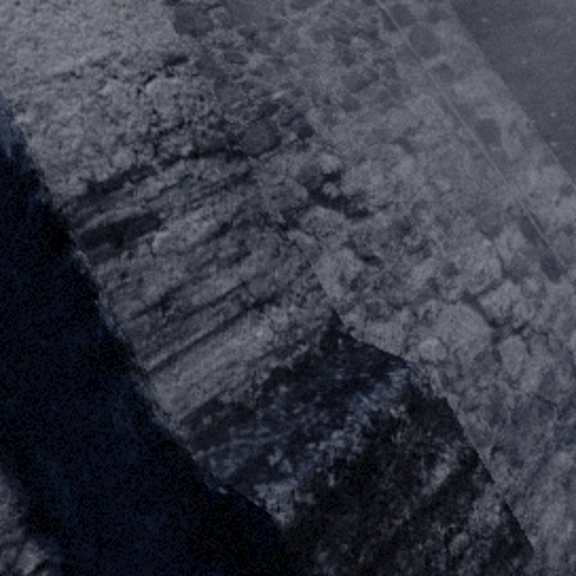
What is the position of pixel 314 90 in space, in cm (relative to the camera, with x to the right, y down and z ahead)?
(14, -116, 392)

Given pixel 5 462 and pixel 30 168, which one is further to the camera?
pixel 5 462

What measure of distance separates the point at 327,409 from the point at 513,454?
252 cm

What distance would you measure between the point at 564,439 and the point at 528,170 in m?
1.79

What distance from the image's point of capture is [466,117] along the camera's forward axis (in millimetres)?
4791

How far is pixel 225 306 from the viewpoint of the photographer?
5.64ft

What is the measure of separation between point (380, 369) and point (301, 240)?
1721 mm

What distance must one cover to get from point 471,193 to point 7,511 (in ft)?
10.9

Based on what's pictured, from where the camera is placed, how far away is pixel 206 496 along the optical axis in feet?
5.15

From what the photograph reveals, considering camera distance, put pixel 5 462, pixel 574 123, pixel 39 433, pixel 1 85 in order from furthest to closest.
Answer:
pixel 574 123 → pixel 5 462 → pixel 39 433 → pixel 1 85

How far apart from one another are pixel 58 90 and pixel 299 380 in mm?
946

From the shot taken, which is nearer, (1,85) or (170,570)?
(1,85)

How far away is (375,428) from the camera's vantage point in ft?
5.49

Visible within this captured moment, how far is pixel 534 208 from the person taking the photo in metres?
4.89

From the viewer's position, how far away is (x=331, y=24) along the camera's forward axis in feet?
13.9

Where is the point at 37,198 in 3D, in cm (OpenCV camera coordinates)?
(-61, -22, 156)

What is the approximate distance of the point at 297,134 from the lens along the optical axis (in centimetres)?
371

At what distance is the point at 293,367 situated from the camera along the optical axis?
180cm

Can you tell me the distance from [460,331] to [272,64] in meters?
1.77

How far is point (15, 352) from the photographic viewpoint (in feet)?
6.58

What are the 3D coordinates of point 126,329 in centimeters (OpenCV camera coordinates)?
(-37, 9, 152)

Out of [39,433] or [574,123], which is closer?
[39,433]

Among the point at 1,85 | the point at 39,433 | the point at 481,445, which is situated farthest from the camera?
the point at 481,445
